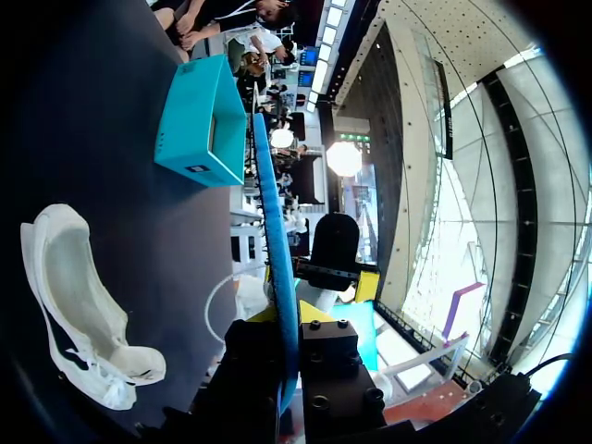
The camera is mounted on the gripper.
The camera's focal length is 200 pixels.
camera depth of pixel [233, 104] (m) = 0.58
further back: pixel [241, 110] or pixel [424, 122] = pixel [424, 122]
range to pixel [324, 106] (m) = 6.65
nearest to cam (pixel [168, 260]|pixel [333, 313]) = pixel [168, 260]
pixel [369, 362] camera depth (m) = 1.33
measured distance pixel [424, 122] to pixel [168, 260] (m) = 6.36
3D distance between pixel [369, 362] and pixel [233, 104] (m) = 2.01
